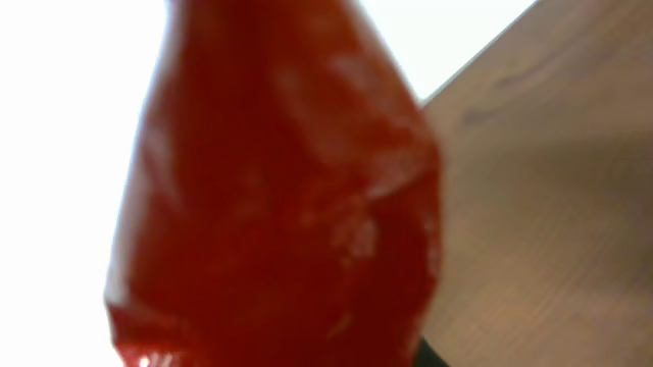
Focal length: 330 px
**Report the depth value at the spot at pixel x=126, y=31.**
~0.296 m

**What's the camera depth reading for the spot at pixel x=42, y=117?**
~0.288 m

**From this vantage point, how far off is the spot at pixel x=516, y=184?**
~0.361 m

**Find the distance between the spot at pixel x=545, y=145 and the camera.**
~0.377 m

**What's the camera's distance to the spot at pixel x=104, y=143?**
~0.317 m

